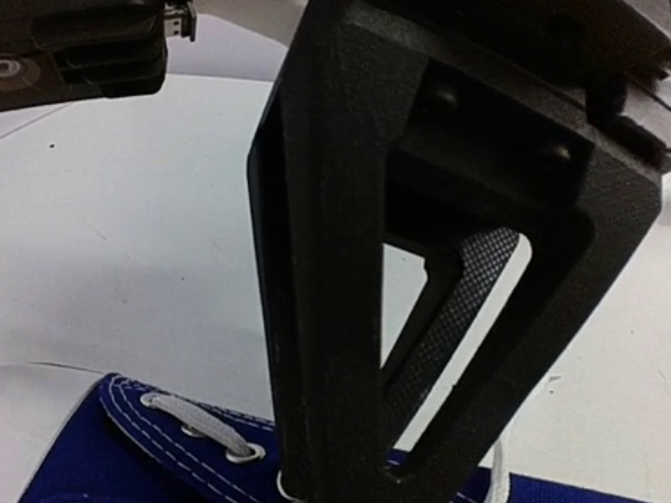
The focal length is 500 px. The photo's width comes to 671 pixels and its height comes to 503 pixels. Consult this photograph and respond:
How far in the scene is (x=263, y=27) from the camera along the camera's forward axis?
10.9cm

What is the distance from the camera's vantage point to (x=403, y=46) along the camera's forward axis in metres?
0.062

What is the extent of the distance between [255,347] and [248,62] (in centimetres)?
48.7

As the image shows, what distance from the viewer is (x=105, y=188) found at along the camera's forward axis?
1.085 ft

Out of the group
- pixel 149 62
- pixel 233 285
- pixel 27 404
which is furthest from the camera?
pixel 233 285

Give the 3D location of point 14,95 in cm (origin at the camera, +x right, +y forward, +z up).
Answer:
(-6.5, 8.4, 3.2)

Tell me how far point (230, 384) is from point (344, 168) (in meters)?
0.150

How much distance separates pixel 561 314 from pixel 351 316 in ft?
0.113

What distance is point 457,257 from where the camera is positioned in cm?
10.8

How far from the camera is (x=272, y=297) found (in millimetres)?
92

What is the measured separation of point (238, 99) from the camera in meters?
0.525

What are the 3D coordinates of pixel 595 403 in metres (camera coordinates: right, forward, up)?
(0.113, 0.192, -0.065)

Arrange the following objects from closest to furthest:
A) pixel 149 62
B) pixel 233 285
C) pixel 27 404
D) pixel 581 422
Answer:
pixel 149 62, pixel 27 404, pixel 581 422, pixel 233 285

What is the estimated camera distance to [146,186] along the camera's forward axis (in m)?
0.335

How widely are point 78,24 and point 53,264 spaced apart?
222 mm

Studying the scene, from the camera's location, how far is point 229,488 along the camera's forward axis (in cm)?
10.2

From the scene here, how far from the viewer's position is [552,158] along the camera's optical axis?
7.3 cm

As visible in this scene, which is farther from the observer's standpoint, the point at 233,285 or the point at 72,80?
the point at 233,285

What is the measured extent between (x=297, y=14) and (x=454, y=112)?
0.055m

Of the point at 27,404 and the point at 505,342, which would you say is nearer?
the point at 505,342

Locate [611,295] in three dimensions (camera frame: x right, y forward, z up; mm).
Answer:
(160, 261, -25)

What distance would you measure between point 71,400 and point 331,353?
98 mm

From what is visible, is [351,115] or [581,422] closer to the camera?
[351,115]
